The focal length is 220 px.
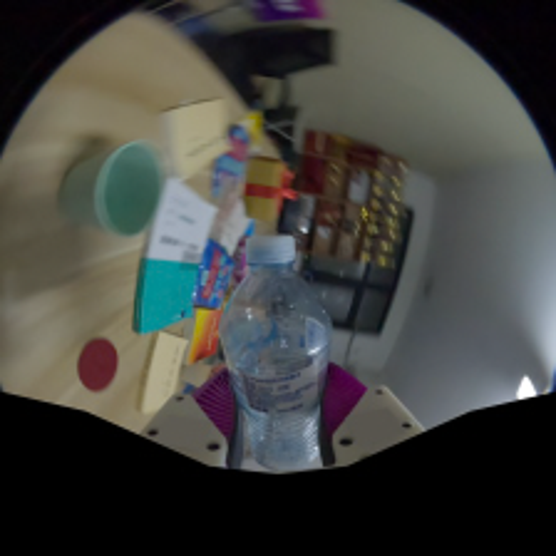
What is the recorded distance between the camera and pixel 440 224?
2.674 metres

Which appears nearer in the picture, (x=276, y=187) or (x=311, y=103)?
(x=276, y=187)

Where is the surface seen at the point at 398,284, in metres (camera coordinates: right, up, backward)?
(2.059, -0.128, -3.355)

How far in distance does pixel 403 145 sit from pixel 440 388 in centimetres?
324.8

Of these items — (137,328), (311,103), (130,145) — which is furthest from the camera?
(311,103)

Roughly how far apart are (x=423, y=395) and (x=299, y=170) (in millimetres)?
3751

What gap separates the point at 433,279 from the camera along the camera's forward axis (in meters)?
2.767

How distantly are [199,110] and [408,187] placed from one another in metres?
3.656

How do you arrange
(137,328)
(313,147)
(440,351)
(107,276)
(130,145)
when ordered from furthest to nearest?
(313,147), (440,351), (137,328), (107,276), (130,145)

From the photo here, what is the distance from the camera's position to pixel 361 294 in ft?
11.624

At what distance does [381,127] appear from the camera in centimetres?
193.0

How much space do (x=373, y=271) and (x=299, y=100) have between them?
2.828 m

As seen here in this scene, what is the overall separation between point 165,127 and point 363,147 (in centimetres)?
323.7

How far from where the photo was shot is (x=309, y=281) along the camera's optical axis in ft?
11.862

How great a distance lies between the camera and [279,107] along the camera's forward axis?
42.37 inches

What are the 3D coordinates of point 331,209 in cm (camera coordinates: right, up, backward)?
(75.5, 97.5, -299.2)

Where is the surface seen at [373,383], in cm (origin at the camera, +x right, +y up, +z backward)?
(175.8, -199.2, -341.6)

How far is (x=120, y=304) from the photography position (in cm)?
25.9

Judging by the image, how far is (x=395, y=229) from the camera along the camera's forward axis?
2.979m

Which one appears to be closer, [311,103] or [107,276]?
[107,276]

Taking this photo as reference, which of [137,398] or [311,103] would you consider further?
[311,103]

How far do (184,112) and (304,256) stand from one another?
3310 mm

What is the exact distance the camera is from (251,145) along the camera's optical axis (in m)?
0.612
